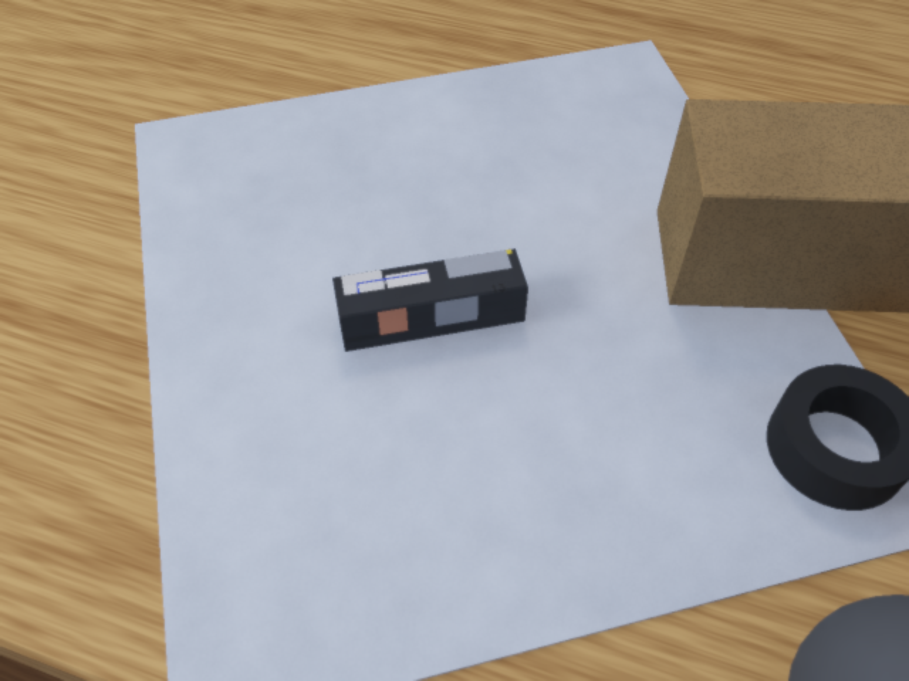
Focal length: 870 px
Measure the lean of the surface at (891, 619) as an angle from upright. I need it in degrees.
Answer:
48
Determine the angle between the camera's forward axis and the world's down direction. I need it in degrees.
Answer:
36
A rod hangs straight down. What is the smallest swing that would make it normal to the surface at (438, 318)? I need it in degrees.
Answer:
90
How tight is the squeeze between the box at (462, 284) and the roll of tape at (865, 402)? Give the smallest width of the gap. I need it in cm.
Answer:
10.5
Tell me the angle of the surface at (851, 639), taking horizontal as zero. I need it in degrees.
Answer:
50
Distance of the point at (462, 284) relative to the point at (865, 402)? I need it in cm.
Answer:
16.0
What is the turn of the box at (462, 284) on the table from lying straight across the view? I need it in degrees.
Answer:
12
